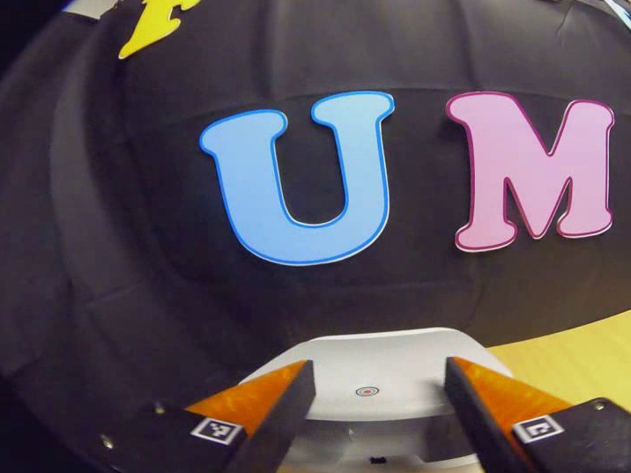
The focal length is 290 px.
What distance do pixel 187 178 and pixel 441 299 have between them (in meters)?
0.573

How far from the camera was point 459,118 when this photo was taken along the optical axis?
381 millimetres

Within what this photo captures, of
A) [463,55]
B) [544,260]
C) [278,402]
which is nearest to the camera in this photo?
[278,402]

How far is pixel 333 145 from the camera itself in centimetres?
44.4

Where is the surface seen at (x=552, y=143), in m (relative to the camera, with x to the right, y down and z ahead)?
(0.403, -0.193, 0.338)

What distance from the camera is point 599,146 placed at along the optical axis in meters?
0.300

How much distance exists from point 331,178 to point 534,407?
0.445 metres

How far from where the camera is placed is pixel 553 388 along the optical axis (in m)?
0.338

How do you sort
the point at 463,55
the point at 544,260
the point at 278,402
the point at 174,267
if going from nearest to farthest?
the point at 278,402 → the point at 463,55 → the point at 544,260 → the point at 174,267

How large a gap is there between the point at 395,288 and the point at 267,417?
0.465 metres

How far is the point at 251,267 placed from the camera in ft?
1.836

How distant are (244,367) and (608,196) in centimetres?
100.5

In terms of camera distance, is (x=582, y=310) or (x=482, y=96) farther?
(x=582, y=310)

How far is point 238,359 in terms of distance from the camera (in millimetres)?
685

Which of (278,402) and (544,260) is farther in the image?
(544,260)

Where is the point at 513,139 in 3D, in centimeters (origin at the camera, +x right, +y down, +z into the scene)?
(32.3, -19.1, 36.2)

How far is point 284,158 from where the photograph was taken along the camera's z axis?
0.464 metres

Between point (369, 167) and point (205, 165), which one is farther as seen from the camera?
point (205, 165)

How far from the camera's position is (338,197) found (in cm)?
47.2

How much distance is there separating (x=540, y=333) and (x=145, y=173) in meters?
1.004

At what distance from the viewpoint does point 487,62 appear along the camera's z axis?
0.331 metres

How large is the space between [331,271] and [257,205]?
19.6cm

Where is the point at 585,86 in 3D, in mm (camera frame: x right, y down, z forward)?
(490, -341, 271)
